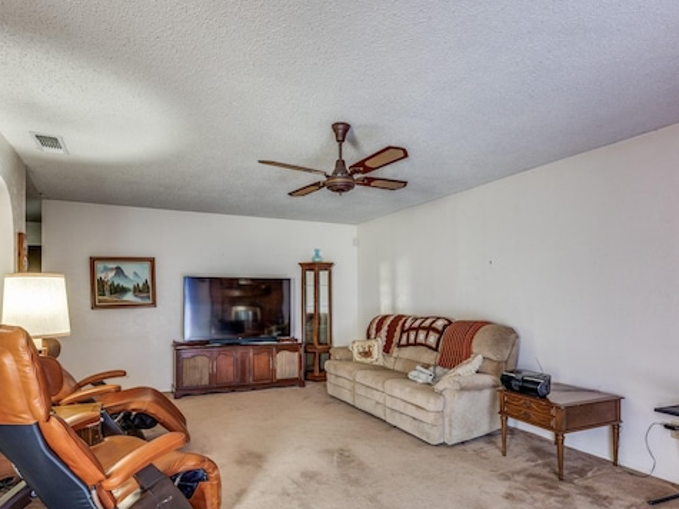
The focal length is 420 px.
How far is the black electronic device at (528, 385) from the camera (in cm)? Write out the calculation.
Endpoints: (500, 376), (551, 387)
True span ≈ 40.6 cm
Span in pixels = √((551 − 500)² + (387 − 376)²) = 52 px
Distance from the camera = focal length × true span ÷ span in pixels = 420 × 40.6 ÷ 52 = 327.9 cm
